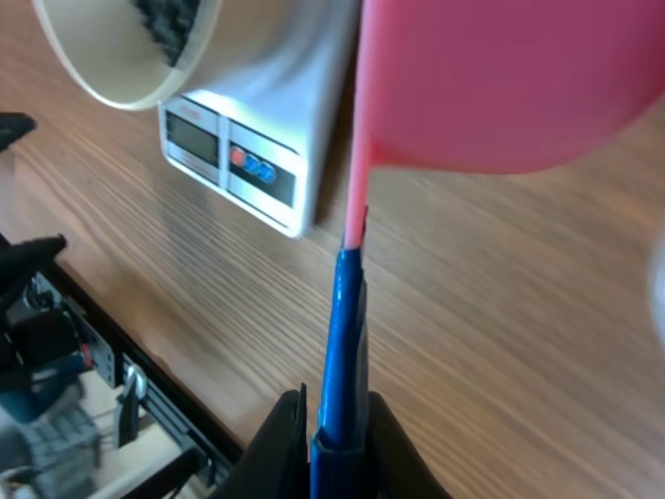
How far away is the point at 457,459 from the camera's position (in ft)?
0.942

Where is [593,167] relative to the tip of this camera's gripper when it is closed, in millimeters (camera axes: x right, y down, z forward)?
(115, -71, 102)

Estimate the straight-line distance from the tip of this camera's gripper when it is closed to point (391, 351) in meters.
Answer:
0.208

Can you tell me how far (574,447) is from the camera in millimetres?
237

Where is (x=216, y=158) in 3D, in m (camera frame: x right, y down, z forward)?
(-0.083, -0.065, 0.322)

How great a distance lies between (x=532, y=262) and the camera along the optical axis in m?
0.225

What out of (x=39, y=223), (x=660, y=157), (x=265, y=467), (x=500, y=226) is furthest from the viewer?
(x=39, y=223)

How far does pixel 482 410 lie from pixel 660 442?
0.087 metres

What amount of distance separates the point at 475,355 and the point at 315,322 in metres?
0.123

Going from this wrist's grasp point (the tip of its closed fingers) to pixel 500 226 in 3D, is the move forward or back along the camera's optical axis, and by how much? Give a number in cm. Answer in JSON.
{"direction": "forward", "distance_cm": 13.5}

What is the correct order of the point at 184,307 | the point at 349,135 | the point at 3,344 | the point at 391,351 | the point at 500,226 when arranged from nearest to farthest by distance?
the point at 500,226 → the point at 349,135 → the point at 391,351 → the point at 184,307 → the point at 3,344

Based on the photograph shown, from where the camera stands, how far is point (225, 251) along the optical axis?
0.379 m

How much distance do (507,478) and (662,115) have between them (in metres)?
0.214

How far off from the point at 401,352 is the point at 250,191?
0.149 m

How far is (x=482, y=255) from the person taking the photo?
24.0 cm

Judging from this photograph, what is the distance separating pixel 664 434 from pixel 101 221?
523 mm

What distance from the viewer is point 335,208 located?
0.961 ft

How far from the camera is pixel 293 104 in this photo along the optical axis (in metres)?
0.259

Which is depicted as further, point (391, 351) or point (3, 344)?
point (3, 344)

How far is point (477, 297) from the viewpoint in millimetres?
249

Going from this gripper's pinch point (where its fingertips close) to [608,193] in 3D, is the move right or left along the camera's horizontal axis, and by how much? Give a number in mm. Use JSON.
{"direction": "right", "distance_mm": 122}

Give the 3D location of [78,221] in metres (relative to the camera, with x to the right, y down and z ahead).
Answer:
(-0.308, -0.034, 0.542)

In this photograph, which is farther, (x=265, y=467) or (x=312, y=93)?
(x=312, y=93)

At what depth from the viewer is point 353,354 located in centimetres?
7.4

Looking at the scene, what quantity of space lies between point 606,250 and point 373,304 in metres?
0.140

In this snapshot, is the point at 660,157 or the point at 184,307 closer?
the point at 660,157

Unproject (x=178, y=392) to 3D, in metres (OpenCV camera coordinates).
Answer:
(-0.170, 0.158, 0.493)
